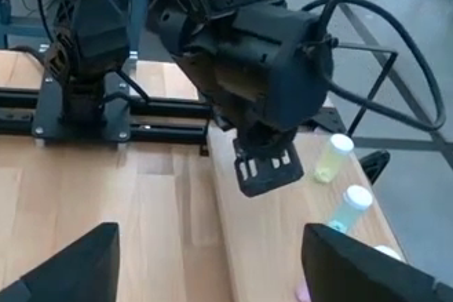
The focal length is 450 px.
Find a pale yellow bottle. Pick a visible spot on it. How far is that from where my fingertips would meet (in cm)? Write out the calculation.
Where the fingertips would meet: at (211, 246), depth ≈ 10.9 cm
Pale yellow bottle: at (339, 146), depth ≈ 50.1 cm
Forward = object depth − fingertip depth = 50.1 − 10.9 = 39.2 cm
Right of the fingertips ≈ 18.3 cm
Down from the fingertips ≈ -4.5 cm
Total distance = √(forward² + right² + down²) = √(39.2² + 18.3² + (-4.5)²) = 43.5 cm
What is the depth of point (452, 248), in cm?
164.5
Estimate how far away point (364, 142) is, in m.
2.01
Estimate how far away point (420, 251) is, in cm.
162.0
